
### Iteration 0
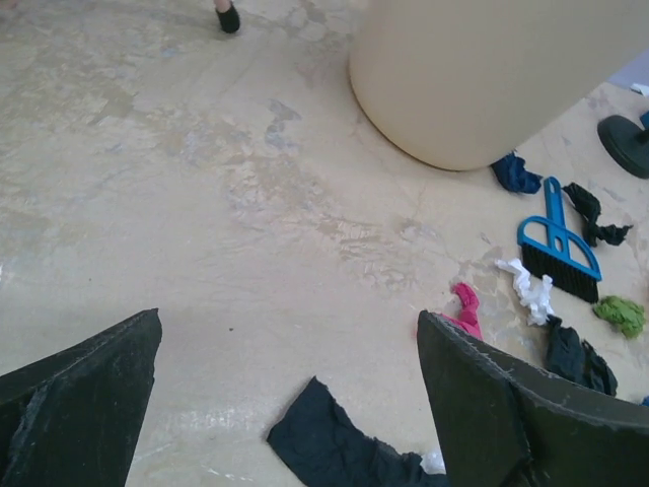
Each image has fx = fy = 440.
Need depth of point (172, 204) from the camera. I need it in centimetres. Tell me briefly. About 31.2 cm.

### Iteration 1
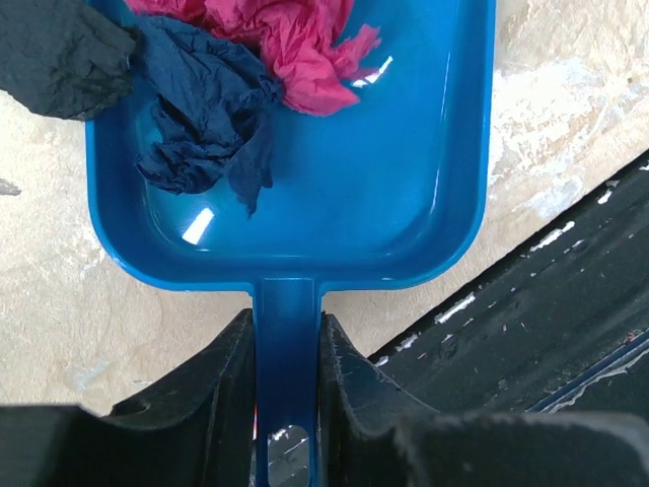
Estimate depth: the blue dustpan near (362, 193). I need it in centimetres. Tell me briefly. Approximately 15.1 cm.
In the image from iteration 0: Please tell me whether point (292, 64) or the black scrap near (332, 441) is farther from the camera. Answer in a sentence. Point (292, 64), it's more distant.

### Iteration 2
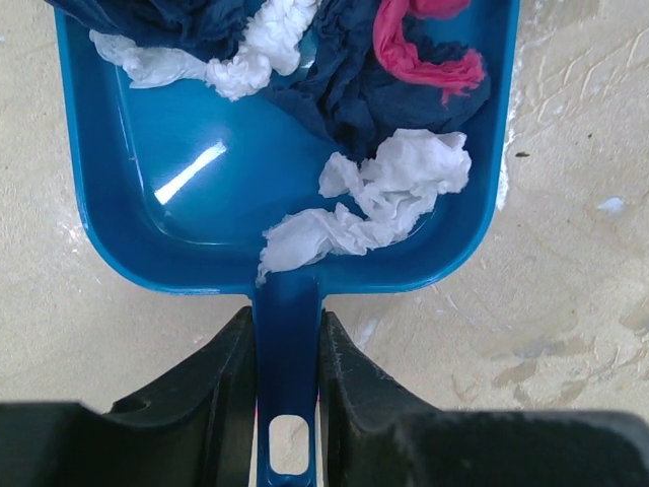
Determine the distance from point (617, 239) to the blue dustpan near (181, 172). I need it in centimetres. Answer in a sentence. The distance is about 15.5 cm.
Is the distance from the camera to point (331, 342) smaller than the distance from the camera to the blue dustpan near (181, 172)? yes
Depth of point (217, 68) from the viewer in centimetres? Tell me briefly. 11.5 cm or so.

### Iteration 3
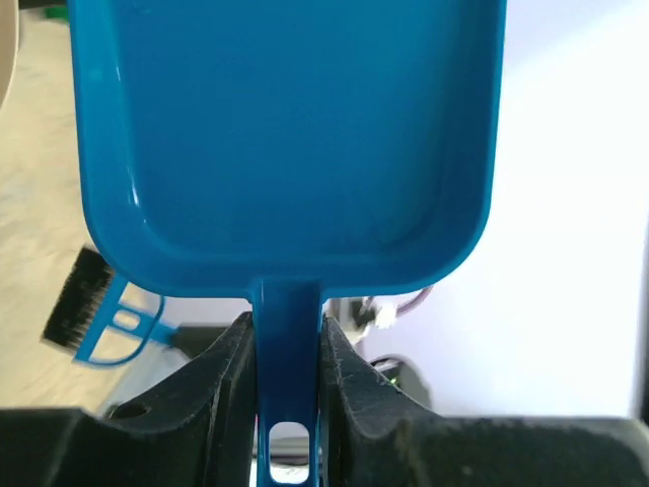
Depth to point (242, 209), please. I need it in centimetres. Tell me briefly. 13.9 cm.
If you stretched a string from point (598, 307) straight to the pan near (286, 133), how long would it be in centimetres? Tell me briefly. Close to 84.5 cm.

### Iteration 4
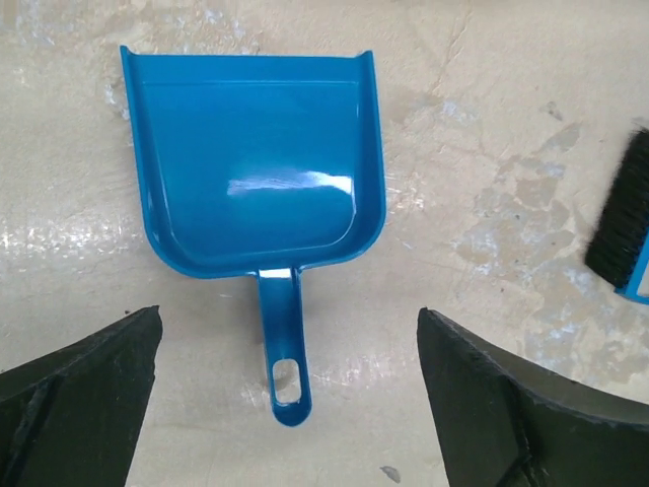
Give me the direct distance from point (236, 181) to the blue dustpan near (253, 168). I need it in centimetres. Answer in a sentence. The distance is about 1.0 cm.
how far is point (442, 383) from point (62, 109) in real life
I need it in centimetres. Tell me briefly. 20.6 cm
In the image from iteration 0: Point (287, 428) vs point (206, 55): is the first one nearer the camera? yes
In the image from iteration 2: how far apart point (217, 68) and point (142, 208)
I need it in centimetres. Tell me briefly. Somewhere around 5.2 cm.
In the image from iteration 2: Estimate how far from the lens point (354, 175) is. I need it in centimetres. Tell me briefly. Maybe 12.3 cm.
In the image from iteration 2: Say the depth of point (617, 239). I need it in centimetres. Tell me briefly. About 16.0 cm from the camera.
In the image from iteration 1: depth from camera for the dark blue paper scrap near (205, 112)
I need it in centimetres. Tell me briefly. About 12.1 cm from the camera.
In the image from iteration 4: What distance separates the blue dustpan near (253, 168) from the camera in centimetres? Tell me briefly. 22.3 cm, roughly.
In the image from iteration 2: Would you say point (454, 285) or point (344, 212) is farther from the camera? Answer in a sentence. Point (454, 285) is further.
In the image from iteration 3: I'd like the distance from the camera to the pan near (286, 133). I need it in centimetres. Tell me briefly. Estimated at 13.6 cm.
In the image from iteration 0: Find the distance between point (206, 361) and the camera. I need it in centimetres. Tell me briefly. Maybe 27.1 cm.
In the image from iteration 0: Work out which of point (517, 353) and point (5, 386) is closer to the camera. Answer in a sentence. Pretty sure it's point (5, 386).
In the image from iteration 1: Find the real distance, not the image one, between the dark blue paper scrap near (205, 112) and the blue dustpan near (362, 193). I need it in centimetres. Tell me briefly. Best guess: 5.9 cm.
